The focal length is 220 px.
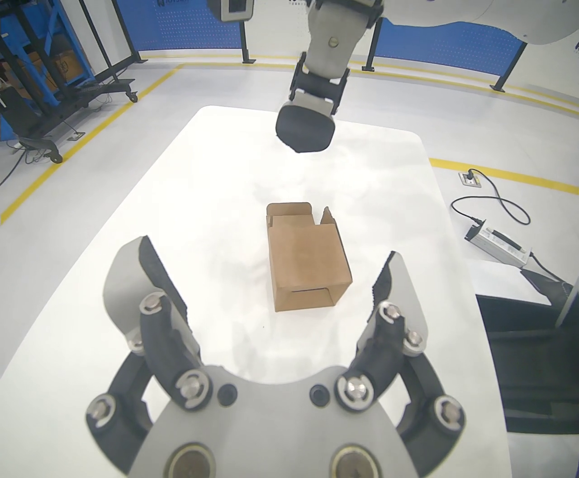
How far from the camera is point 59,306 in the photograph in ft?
0.907

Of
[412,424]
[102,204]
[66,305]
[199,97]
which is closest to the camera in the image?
[412,424]

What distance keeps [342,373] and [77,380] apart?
0.322m

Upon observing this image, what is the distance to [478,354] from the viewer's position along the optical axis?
0.834ft

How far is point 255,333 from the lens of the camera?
266mm

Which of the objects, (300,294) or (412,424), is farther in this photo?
(300,294)

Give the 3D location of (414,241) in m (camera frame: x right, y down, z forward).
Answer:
(0.228, -0.002, 0.352)

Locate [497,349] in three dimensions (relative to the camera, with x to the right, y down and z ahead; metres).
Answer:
(0.570, 0.274, 0.510)

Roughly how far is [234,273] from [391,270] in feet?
0.793

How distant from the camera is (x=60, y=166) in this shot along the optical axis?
57.73 inches

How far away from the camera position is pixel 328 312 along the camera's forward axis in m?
0.284

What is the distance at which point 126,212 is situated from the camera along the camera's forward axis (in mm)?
374

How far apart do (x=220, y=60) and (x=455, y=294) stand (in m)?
3.421

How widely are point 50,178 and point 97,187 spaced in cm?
44.7

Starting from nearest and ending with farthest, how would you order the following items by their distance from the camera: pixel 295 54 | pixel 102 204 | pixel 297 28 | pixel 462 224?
pixel 462 224, pixel 102 204, pixel 297 28, pixel 295 54

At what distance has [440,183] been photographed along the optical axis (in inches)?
51.73

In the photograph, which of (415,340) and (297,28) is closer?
(415,340)

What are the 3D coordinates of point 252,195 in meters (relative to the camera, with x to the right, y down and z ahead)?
(-0.045, -0.087, 0.403)

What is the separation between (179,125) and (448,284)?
6.670 feet

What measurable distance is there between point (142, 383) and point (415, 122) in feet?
7.498

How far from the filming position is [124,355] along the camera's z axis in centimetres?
24.7

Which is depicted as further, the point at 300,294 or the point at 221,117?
the point at 221,117

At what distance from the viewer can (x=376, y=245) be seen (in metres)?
0.346
